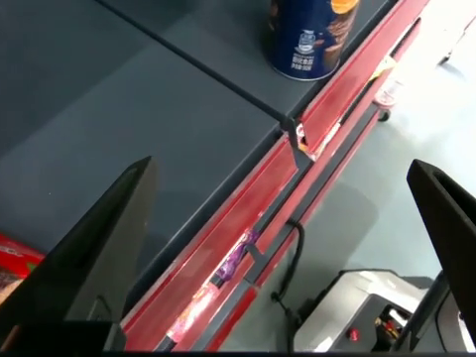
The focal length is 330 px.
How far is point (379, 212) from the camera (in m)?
1.277
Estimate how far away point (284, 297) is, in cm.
109.5
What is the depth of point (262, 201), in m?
0.260
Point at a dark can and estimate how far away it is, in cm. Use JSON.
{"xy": [310, 23], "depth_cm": 23.5}
